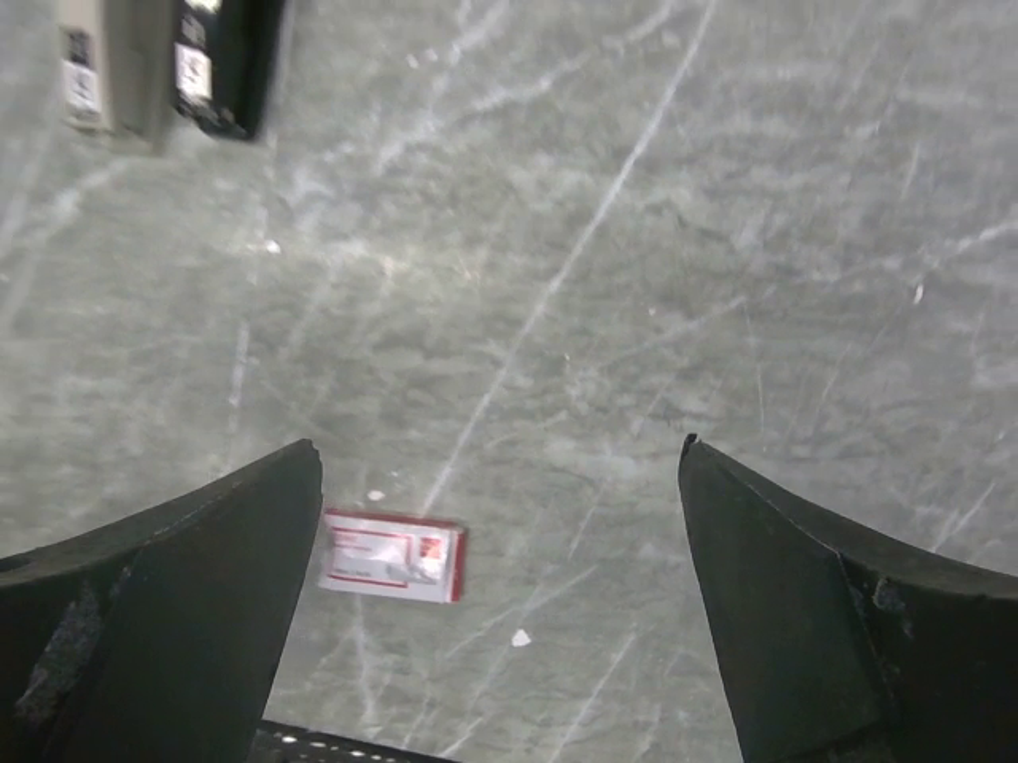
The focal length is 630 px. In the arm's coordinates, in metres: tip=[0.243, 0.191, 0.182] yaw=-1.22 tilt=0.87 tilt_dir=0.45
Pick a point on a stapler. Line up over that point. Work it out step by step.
Stapler: pixel (228, 38)
Where the gripper would land: (552, 411)
Offset right in the picture ≈ -0.155 m
Offset up in the picture ≈ 0.180 m
Picture right, in the arm's axes = (cos(yaw), sin(yaw)) = (cos(-1.22), sin(-1.22)) = (0.344, -0.939)
Picture up, in the arm's axes = (-sin(yaw), cos(yaw)) = (0.939, 0.344)
Move = offset right · picture right + offset up · picture up = -0.155 · (0.344, -0.939) + 0.180 · (0.939, 0.344) = (0.116, 0.207) m
Target = tip + move = (0.243, 0.191) + (0.116, 0.207) = (0.359, 0.398) m
Length of the move = √(0.116² + 0.207²) = 0.237 m
Lined up before the move (within 0.02 m)? 0.237 ≥ 0.02, so no
